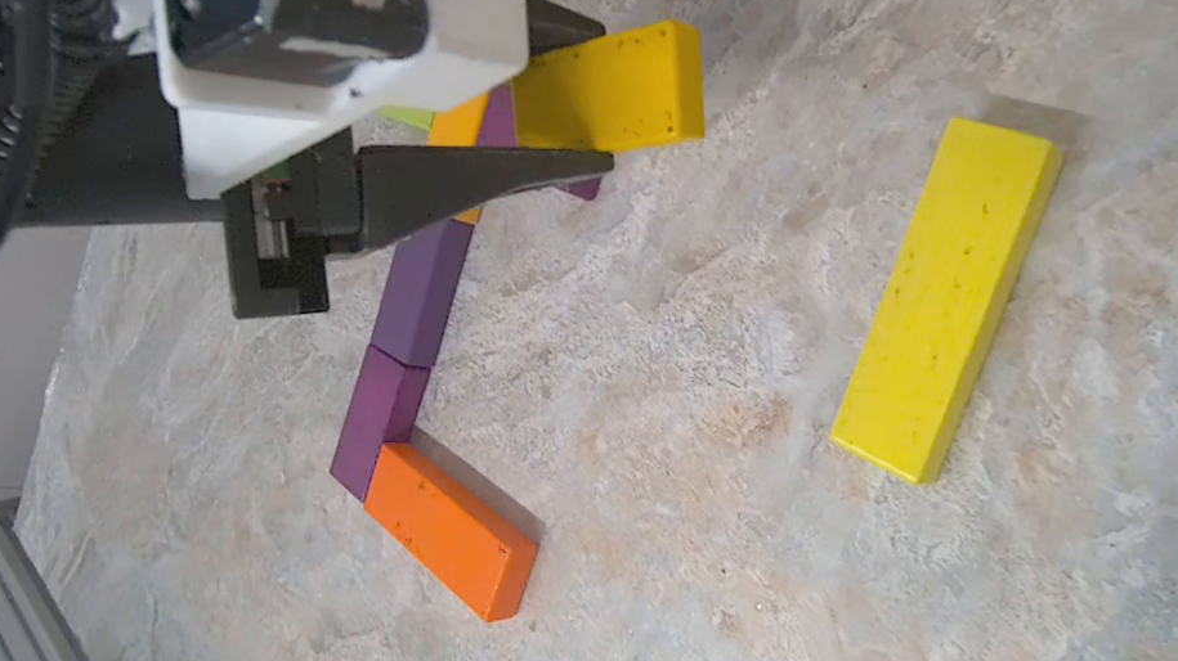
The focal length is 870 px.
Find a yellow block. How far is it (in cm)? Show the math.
Location: (997, 171)
Opposite edges: (891, 277), (1000, 319)
Size in the image = sqrt((1000 - 891)^2 + (319 - 277)^2) = 117 px
Real size: about 3.1 cm
Distance from the camera = focal length * real size / size in the image = 870 * 3.1 / 117 = 23.1 cm
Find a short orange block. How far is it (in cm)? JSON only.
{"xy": [482, 557], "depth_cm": 32.8}
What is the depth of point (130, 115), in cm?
21.0
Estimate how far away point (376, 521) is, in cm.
39.4
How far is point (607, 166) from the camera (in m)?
0.27
